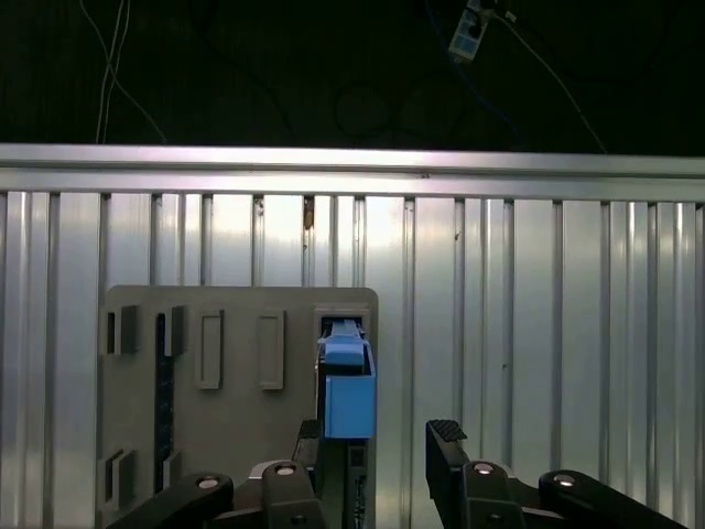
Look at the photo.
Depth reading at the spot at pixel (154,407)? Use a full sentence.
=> Measured from the camera, the spot at pixel (154,407) is 12.0 inches away.
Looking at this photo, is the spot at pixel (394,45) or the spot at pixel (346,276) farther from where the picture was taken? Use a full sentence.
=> From the camera's viewpoint, the farther of the spot at pixel (394,45) and the spot at pixel (346,276) is the spot at pixel (394,45).
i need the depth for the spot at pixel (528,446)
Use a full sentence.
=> The spot at pixel (528,446) has a depth from the camera of 13.7 inches.
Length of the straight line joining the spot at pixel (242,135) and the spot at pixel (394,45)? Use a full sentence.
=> The real-world distance between the spot at pixel (242,135) and the spot at pixel (394,45) is approximately 19.2 inches.
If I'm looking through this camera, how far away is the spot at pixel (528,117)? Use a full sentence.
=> The range from the camera to the spot at pixel (528,117) is 47.5 inches.
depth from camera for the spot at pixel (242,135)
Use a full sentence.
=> The distance between the lens and the spot at pixel (242,135) is 47.0 inches.
